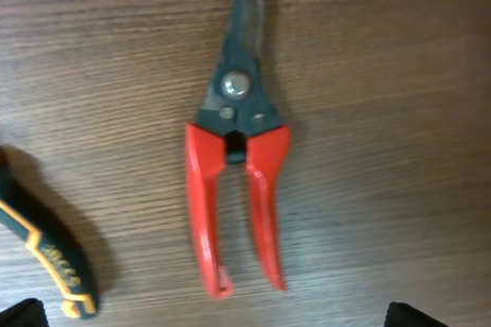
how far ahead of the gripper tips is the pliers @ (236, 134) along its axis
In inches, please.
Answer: 3.7 in
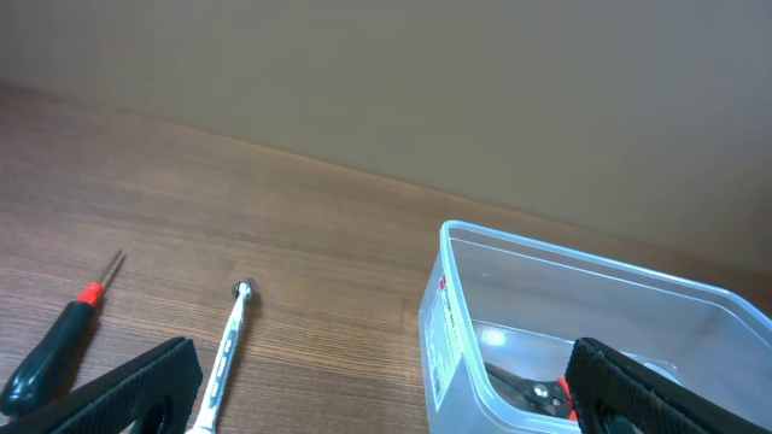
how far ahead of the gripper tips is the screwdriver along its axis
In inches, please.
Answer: 3.3 in
